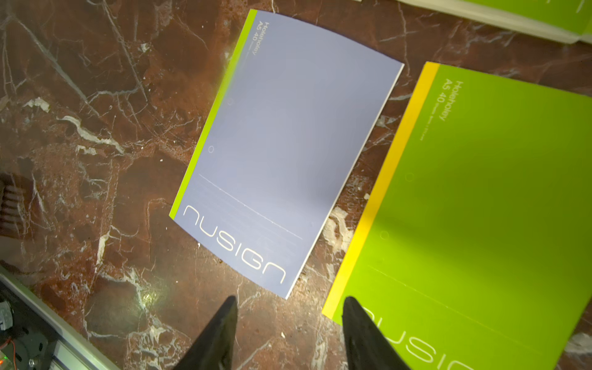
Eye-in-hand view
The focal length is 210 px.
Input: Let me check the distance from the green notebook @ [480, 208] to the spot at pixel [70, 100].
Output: 45.5 cm
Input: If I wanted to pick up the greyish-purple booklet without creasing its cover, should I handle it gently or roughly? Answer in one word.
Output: Gently
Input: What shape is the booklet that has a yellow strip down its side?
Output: It is a flat rectangle.
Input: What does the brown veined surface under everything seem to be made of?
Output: It looks like polished marble or a similar stone.
